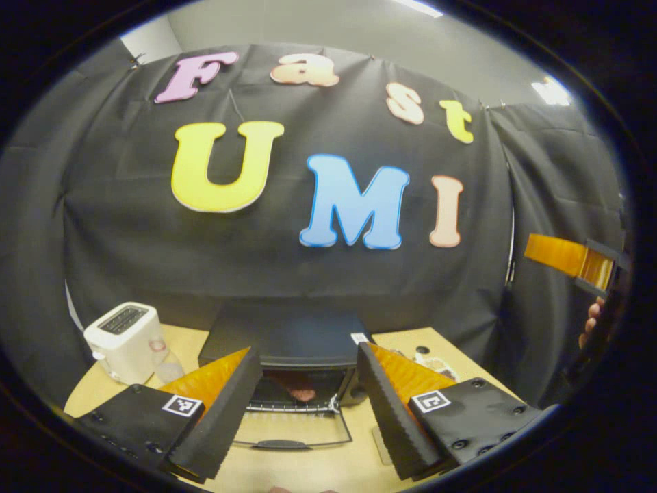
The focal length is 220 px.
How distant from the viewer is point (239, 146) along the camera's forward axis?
57.0 cm

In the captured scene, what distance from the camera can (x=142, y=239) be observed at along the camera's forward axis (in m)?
0.51

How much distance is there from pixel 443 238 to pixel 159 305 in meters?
1.11

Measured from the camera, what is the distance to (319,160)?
0.63 m

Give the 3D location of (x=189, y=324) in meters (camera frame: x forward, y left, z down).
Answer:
(0.616, 0.486, 0.315)

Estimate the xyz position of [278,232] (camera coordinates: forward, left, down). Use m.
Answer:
(0.642, 0.150, -0.048)

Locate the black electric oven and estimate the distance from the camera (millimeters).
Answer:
(288, 339), 400 millimeters

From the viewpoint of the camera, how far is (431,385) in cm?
7.8

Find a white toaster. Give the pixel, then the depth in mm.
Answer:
[128, 340], 285 mm

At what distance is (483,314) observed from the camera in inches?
32.03

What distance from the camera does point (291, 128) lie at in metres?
0.60

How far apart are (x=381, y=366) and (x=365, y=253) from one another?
634 mm

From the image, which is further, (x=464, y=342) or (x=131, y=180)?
(x=464, y=342)

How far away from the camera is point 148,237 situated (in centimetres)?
52.1

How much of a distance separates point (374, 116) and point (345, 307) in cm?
78.2

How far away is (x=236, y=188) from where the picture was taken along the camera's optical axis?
22.75 inches

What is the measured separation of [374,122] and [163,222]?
0.80 m

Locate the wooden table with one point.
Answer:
(302,472)

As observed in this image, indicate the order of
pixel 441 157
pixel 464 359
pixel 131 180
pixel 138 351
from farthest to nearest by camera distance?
pixel 441 157
pixel 464 359
pixel 131 180
pixel 138 351

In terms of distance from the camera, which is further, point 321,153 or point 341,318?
point 321,153
